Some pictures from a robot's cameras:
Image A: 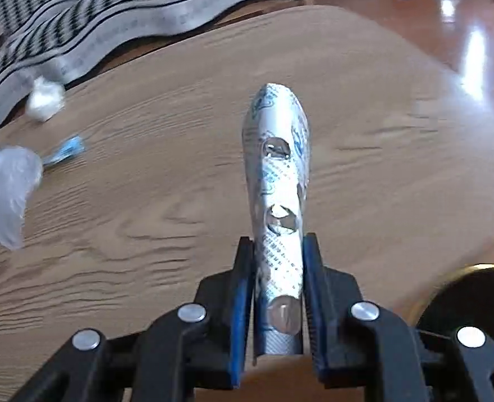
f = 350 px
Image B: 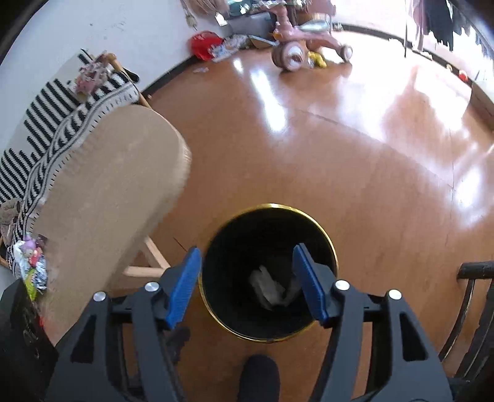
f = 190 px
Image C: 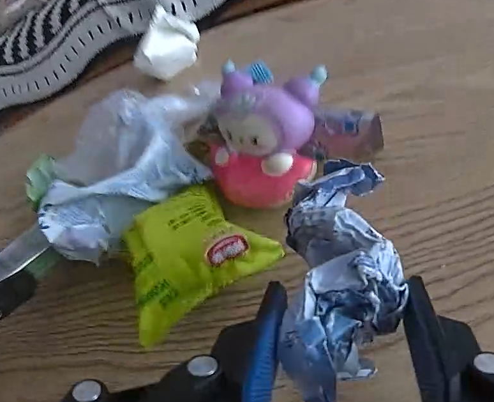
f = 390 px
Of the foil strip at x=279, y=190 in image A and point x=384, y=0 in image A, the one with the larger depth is point x=384, y=0 in image A.
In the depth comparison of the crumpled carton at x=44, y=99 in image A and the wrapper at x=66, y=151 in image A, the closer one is the wrapper.
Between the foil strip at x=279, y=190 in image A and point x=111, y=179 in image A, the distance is 30.1 centimeters.
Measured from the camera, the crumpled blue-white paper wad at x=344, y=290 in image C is 10.8 centimeters away.
